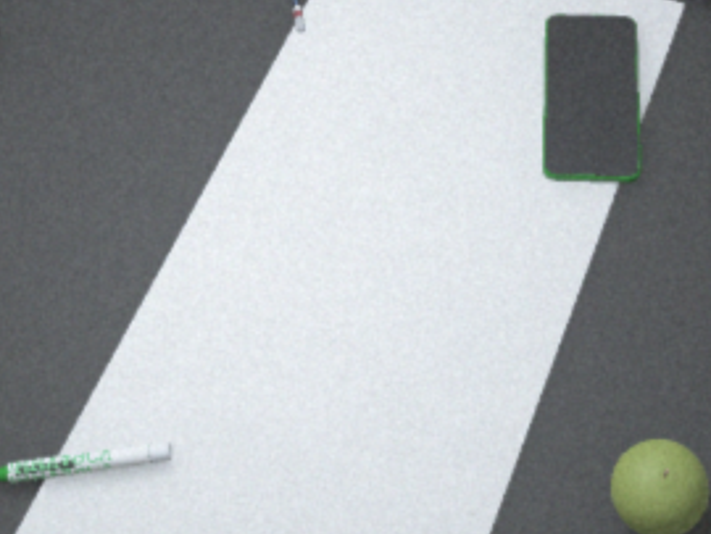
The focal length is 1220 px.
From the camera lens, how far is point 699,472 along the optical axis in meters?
0.746

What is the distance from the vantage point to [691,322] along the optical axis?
0.842 meters

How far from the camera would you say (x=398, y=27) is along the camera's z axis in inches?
38.46

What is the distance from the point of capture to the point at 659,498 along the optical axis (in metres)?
0.735

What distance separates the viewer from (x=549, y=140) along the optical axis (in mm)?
907
